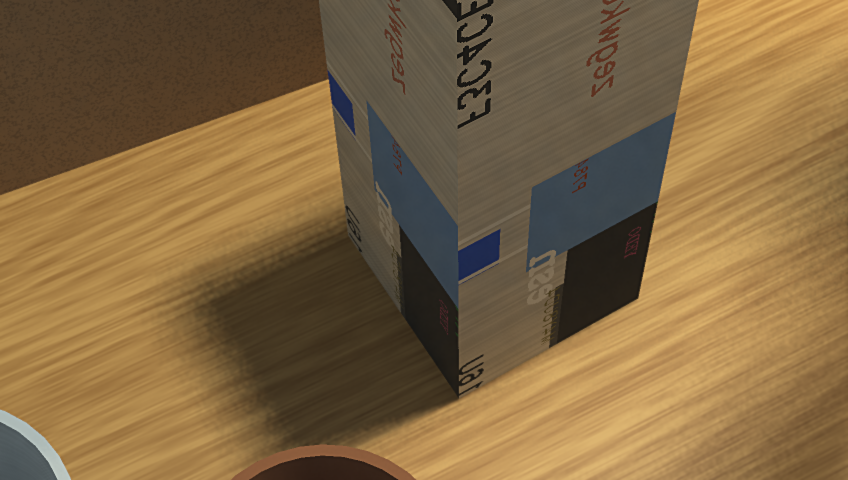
Question: distance from camera to point [662, 211]? I need it in centimetres. Number only.
Answer: 51.7

Question: Guess how far point [45, 330] is from the lens. I need it in centimetres. Number only.
Answer: 49.8

Question: Point [475, 25] is how far from the camera? I need it in centimetres. Number only.
Answer: 32.6

Question: Give me the direct distance from point [393, 54] to point [475, 25]. I need it in centimetres. Number only.
Answer: 5.0

Question: What depth does the camera see point [265, 29] at? I need it in centimetres. Number only.
Answer: 51.3

Question: Estimate depth: point [153, 43]. I need it in centimetres. Number only.
Answer: 49.6

